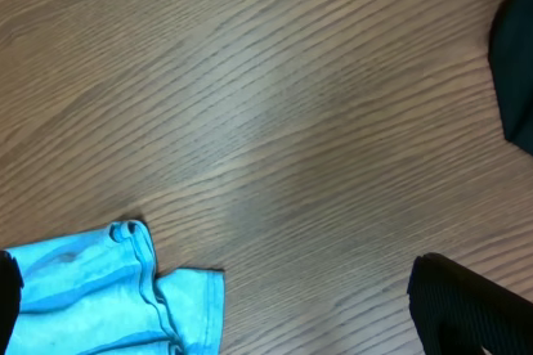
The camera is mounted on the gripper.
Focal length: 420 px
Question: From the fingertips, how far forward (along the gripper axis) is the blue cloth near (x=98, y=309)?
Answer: 22.2 centimeters

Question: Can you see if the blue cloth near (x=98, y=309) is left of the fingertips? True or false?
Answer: true

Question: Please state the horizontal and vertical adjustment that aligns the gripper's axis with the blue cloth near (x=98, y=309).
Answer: 11.5 centimeters to the left / 26.5 centimeters down

